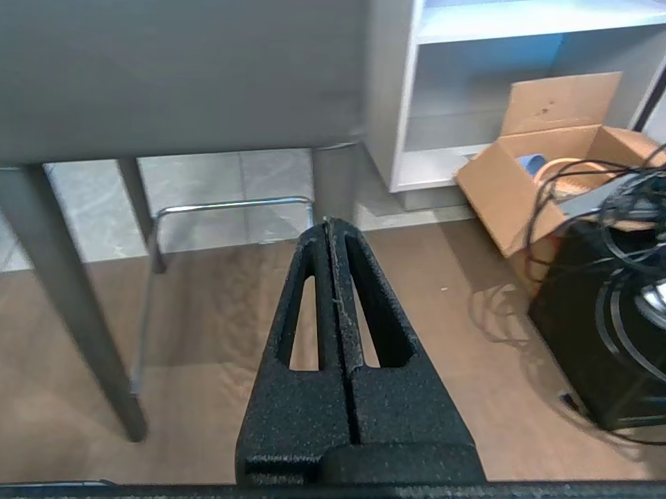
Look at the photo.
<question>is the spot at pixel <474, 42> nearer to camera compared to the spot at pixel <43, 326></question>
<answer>no</answer>
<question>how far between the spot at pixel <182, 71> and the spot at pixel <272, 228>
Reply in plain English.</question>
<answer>I'd say 789 millimeters.</answer>
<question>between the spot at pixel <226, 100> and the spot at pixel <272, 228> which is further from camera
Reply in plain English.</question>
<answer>It would be the spot at pixel <272, 228>.</answer>
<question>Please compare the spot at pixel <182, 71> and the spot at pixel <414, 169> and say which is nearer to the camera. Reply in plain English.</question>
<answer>That's the spot at pixel <182, 71>.</answer>
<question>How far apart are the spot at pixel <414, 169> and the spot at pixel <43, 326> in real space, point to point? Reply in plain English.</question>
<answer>Straight line: 917 millimeters.</answer>
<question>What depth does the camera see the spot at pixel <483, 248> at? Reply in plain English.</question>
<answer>1093 millimeters.</answer>
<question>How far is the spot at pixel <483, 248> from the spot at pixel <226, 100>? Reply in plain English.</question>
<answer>Somewhere around 851 millimeters.</answer>
